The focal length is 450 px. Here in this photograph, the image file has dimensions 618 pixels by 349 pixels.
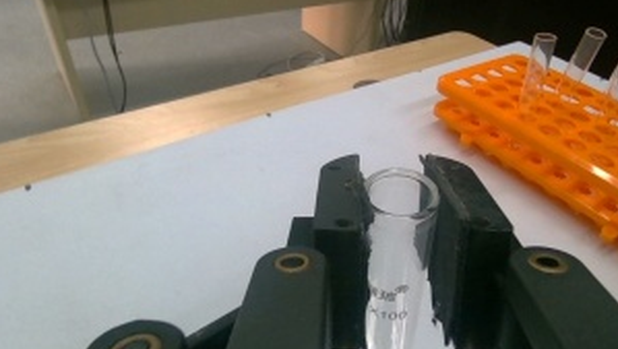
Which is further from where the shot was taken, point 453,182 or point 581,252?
point 581,252

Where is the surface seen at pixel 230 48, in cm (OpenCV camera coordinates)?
(-35.8, -58.5, 214.2)

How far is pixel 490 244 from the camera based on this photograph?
0.077 metres

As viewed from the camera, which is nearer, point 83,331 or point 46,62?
point 83,331

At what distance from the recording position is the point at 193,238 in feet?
1.002

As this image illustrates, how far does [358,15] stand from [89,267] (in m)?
1.796

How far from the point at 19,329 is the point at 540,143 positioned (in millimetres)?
356

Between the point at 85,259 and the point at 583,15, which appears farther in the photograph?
the point at 583,15

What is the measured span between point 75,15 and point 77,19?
0.012 m

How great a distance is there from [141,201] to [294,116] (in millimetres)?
163

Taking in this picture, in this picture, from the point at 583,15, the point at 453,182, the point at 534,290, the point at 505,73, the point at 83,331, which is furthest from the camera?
the point at 583,15

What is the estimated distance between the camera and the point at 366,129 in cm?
41.8

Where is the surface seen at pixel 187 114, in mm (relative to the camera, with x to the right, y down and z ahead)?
(-121, -60, 464)

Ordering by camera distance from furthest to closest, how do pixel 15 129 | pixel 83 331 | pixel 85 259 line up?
pixel 15 129
pixel 85 259
pixel 83 331

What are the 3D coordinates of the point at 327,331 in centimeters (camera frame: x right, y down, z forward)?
(0.3, 2.2, 6.1)

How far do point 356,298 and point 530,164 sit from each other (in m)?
0.314

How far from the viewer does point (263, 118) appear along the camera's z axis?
1.402 feet

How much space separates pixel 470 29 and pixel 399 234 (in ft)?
4.899

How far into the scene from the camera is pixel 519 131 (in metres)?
0.342

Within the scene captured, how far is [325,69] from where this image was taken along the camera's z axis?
0.559 m

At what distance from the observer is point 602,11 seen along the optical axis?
1.027 m

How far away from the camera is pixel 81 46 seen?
1513 mm

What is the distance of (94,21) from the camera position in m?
1.395
